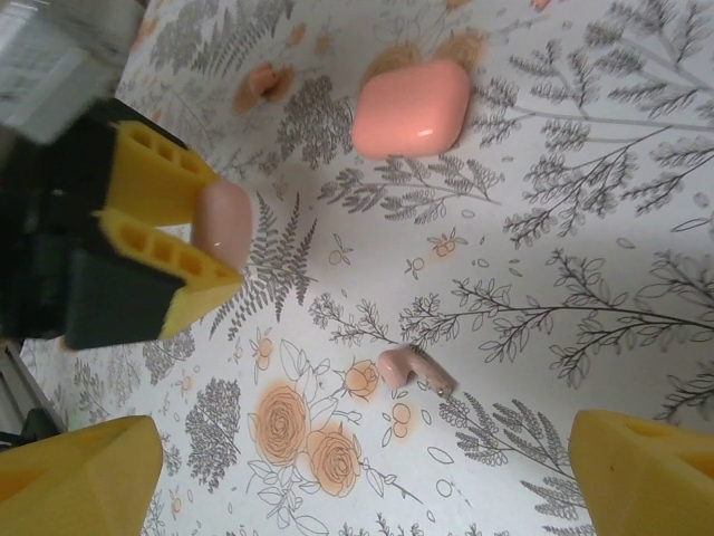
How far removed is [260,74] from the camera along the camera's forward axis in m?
0.31

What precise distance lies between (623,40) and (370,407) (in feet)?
0.58

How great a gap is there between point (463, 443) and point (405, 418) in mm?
27

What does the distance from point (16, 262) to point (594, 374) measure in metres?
0.19

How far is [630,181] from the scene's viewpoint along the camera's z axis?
14.7 centimetres

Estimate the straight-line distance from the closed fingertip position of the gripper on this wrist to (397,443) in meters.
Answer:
0.09

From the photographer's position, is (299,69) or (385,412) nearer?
(385,412)

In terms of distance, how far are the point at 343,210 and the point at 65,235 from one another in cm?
13.1

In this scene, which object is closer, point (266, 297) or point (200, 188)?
point (200, 188)

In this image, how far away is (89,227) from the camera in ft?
0.47

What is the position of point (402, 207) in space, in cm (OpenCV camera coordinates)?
(2.0, -2.9, 21.0)

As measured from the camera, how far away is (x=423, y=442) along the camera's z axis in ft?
0.56

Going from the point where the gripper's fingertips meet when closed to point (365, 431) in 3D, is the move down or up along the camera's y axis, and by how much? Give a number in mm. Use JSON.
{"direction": "down", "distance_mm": 36}

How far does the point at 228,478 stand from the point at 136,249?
14.8 cm

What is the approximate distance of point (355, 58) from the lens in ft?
0.87

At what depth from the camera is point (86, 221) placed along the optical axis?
143mm

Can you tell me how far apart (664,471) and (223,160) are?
33.2 cm

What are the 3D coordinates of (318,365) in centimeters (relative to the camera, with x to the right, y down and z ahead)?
(-2.1, 4.9, 21.7)

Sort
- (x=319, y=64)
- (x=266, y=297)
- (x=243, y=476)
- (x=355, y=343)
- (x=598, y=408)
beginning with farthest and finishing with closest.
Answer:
1. (x=319, y=64)
2. (x=266, y=297)
3. (x=243, y=476)
4. (x=355, y=343)
5. (x=598, y=408)

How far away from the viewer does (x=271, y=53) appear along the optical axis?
33.4 centimetres

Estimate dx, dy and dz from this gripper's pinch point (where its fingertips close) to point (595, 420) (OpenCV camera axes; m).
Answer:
(0.045, -0.006, -0.008)

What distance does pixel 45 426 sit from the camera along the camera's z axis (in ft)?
1.36

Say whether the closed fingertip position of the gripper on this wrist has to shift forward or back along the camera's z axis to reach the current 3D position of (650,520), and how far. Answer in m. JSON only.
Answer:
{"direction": "back", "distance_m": 0.023}

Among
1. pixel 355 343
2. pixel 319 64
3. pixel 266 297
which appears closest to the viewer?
pixel 355 343

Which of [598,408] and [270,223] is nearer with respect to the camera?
[598,408]

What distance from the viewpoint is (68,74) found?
11.0cm

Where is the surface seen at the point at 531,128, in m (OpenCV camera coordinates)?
(0.070, -0.057, 0.177)
